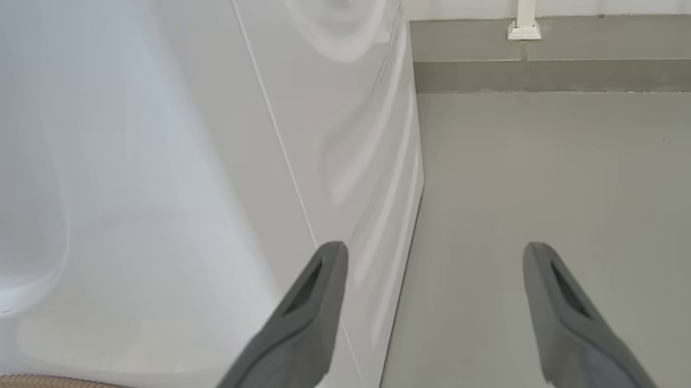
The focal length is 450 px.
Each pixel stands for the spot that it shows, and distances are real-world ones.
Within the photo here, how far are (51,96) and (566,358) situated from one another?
0.215m

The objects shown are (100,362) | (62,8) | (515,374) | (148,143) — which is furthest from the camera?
(515,374)

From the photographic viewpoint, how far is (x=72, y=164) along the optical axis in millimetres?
226

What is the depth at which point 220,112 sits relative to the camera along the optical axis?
0.204m

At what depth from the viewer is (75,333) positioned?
354 mm

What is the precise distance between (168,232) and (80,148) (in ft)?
0.180

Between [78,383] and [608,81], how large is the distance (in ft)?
3.382

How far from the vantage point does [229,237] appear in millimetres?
233

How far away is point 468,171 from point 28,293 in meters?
0.638

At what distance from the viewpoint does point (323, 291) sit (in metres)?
0.091

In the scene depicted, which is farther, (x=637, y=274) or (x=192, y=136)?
(x=637, y=274)

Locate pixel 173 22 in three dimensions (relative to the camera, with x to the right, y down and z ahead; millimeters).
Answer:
(-61, -62, 175)

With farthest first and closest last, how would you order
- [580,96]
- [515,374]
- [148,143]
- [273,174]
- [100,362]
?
[580,96], [515,374], [100,362], [273,174], [148,143]

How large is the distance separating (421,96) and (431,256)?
517 mm

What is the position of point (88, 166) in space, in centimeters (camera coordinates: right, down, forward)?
(-11.7, -1.2, 22.4)

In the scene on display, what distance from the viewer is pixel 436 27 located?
1164 mm

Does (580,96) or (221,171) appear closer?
(221,171)

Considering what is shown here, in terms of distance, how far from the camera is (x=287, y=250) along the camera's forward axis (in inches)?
10.49

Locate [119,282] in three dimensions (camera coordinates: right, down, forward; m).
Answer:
(-0.135, 0.054, 0.288)

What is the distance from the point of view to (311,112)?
0.958 ft

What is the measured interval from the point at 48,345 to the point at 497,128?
2.573 ft

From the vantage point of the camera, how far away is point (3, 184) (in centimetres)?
28.7
